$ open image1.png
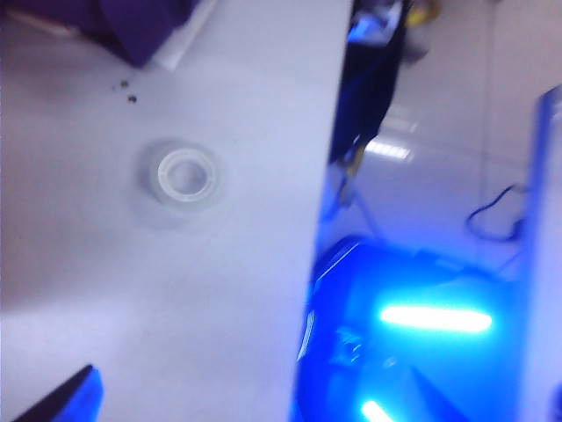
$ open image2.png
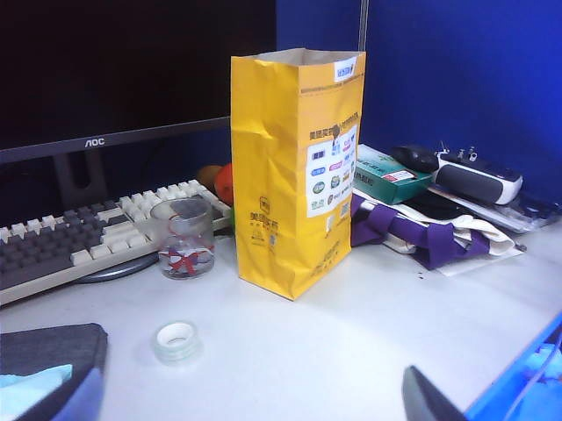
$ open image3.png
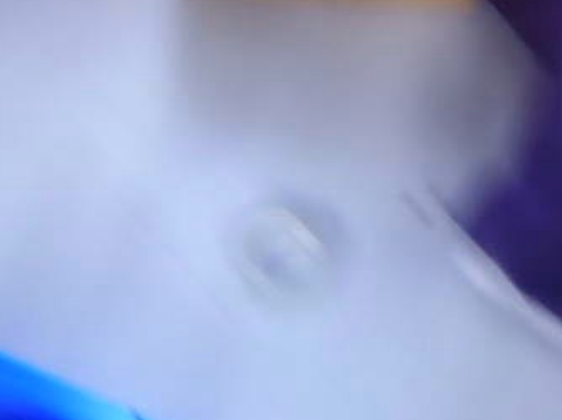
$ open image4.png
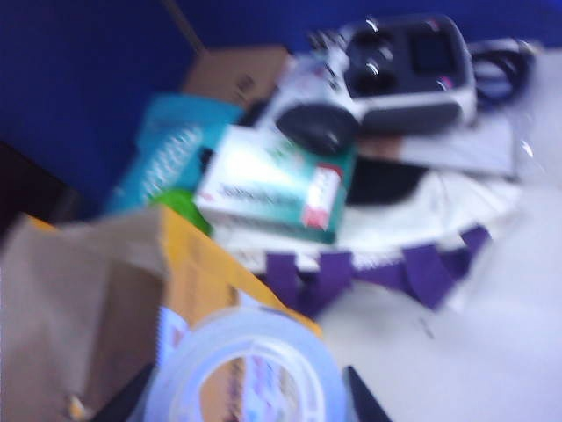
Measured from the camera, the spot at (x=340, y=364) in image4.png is forty centimetres away.
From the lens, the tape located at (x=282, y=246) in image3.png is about thirty-eight centimetres away.
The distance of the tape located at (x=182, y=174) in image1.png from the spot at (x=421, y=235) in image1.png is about ninety-two centimetres.
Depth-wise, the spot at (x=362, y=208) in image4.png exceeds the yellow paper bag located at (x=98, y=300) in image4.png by sixteen centimetres.
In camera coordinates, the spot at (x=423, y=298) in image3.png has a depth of thirty-seven centimetres.
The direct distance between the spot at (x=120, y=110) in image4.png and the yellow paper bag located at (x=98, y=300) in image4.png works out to thirty-nine centimetres.
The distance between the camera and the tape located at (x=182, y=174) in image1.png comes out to twenty-eight centimetres.
